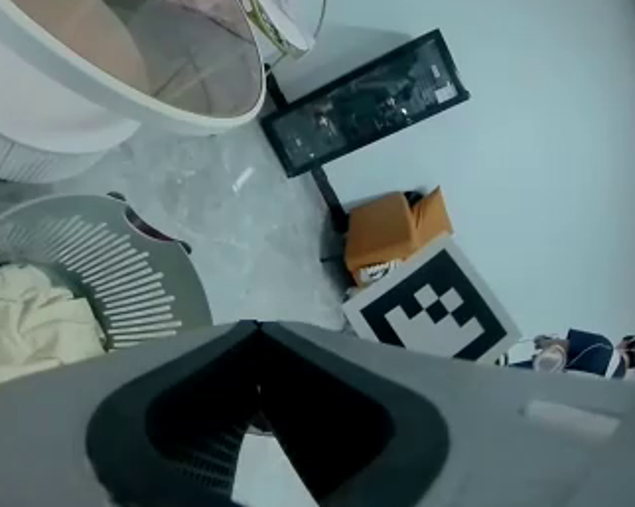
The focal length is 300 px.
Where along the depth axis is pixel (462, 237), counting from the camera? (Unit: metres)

2.14 m

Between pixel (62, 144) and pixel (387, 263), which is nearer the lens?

pixel (62, 144)

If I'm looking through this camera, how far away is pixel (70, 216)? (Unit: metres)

0.29 m

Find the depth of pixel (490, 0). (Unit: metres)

1.31 m

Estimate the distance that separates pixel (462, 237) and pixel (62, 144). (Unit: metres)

2.31 m

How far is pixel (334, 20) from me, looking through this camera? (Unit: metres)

1.49 m

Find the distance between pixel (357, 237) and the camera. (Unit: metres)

1.80 m

